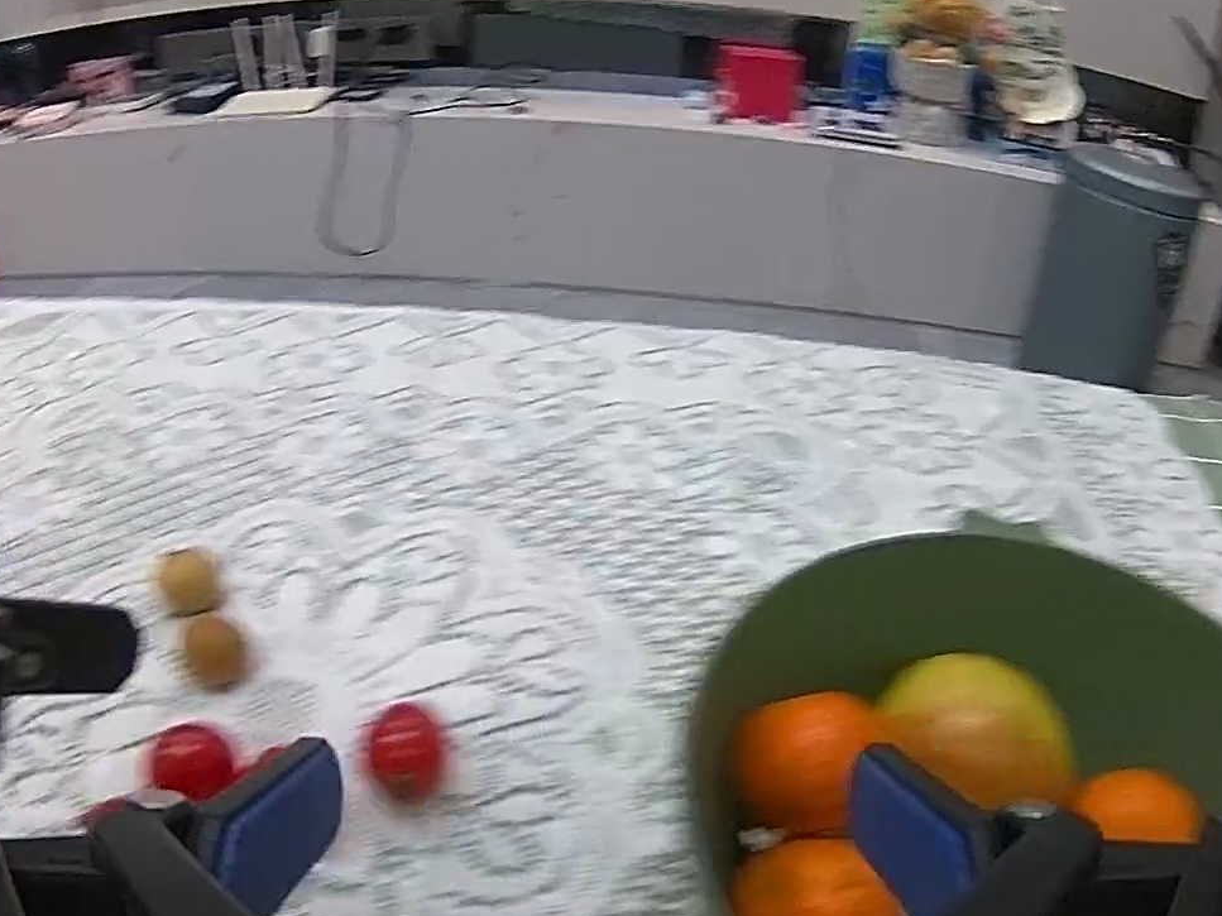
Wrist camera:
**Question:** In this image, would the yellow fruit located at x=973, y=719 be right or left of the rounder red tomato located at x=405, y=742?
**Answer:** right

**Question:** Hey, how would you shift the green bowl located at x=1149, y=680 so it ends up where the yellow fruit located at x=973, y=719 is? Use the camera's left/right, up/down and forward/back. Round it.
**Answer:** left 7 cm, down 1 cm and back 1 cm

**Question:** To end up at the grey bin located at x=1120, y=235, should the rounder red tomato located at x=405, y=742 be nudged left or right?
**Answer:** right

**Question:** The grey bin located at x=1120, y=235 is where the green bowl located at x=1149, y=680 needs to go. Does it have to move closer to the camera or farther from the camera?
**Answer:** farther

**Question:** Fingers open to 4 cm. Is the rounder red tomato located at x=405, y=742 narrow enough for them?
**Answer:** yes

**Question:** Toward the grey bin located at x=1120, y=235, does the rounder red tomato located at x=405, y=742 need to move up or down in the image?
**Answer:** up

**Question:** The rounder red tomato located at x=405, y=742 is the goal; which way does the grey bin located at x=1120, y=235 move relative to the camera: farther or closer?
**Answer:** closer

